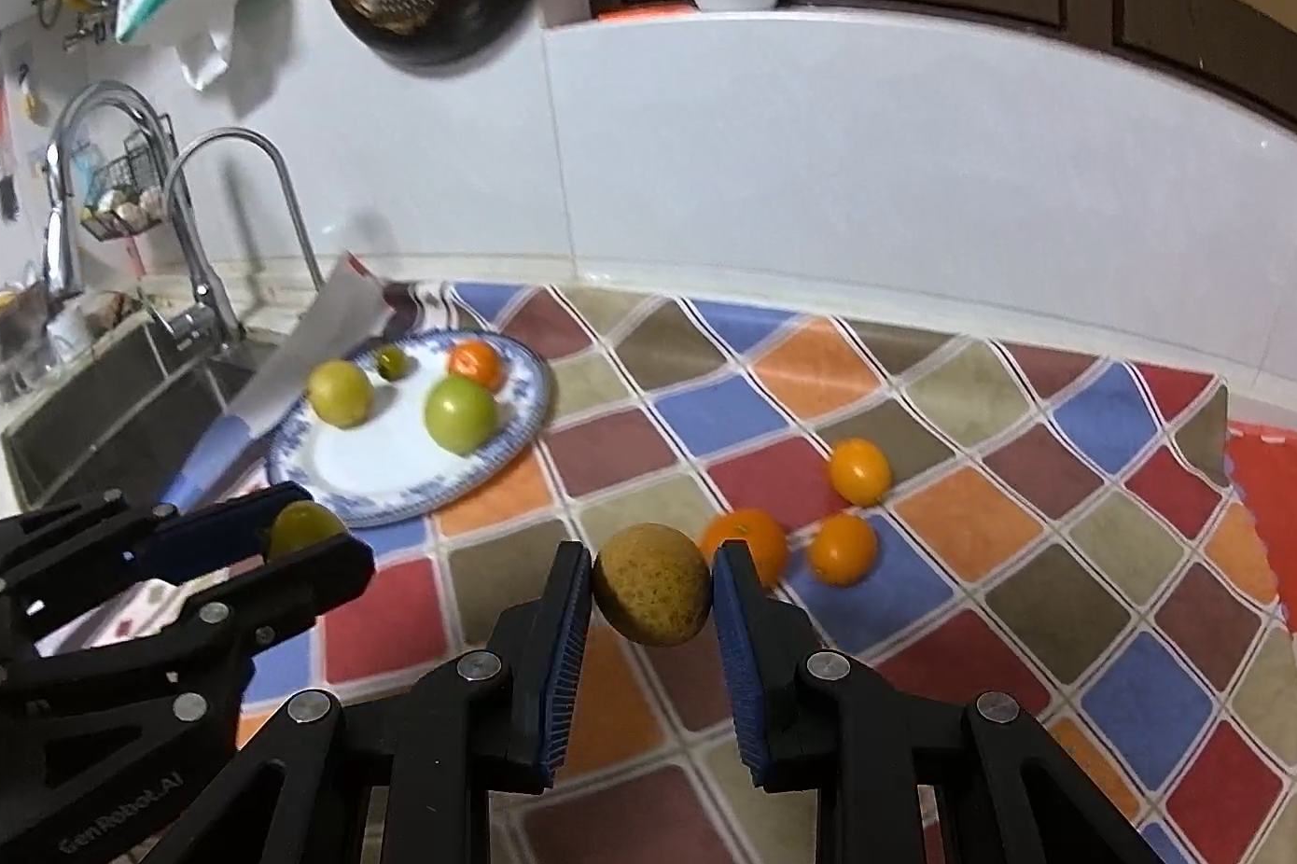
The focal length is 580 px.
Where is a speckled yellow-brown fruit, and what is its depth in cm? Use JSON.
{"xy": [650, 578], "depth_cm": 11.3}
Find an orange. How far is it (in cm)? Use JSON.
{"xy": [774, 562], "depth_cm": 24.6}
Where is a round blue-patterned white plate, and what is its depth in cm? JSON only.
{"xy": [375, 474], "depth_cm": 34.5}
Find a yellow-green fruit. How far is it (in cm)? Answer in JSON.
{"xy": [340, 389], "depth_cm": 36.9}
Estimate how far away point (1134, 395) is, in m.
0.293
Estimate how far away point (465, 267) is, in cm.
49.7
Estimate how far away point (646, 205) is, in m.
0.404
